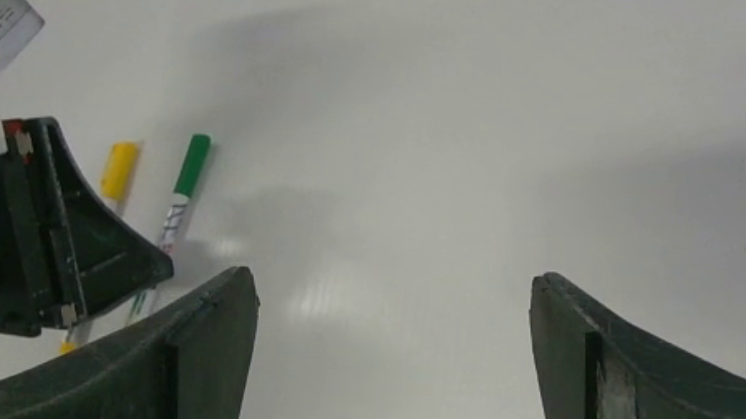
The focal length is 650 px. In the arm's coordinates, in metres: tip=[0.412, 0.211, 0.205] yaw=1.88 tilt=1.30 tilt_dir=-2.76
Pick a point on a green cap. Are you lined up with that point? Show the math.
Green cap: at (198, 151)
Going straight down, the gripper lands at: (516, 391)
Gap right in the image ≈ -0.191 m
Gap up in the image ≈ 0.152 m
Image right, in the arm's axes = (cos(yaw), sin(yaw)) = (cos(1.88), sin(1.88)) = (-0.304, 0.953)
Image up, in the arm's axes = (-sin(yaw), cos(yaw)) = (-0.953, -0.304)
Move = gap right × image right + gap up × image up = -0.191 × (-0.304, 0.953) + 0.152 × (-0.953, -0.304) = (-0.087, -0.228) m
Goal = tip + move = (0.412, 0.211) + (-0.087, -0.228) = (0.325, -0.017) m
Distance to move = √((-0.087)² + (-0.228)²) = 0.244 m
Lined up (within 0.02 m)? 0.244 ≥ 0.02, so no
